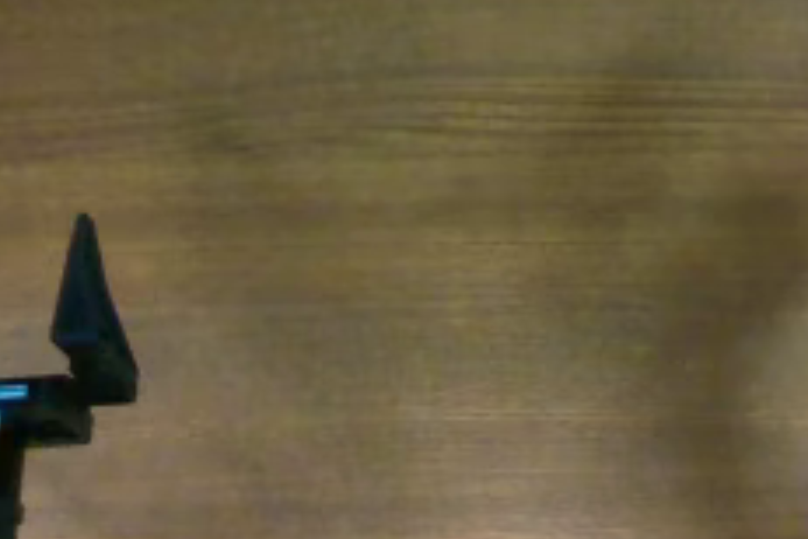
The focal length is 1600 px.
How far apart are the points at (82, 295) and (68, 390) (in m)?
0.05
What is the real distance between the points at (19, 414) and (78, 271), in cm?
6.9
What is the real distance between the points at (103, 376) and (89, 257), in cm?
6.2
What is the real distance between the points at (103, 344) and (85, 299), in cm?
2.2
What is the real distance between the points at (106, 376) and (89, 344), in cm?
2.6
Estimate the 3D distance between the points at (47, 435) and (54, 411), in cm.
3.9
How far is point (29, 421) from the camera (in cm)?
71.2
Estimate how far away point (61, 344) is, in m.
0.70
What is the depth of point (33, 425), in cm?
71.7
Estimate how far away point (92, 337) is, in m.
0.70
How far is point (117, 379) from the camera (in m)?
0.73
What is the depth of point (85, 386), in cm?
73.7
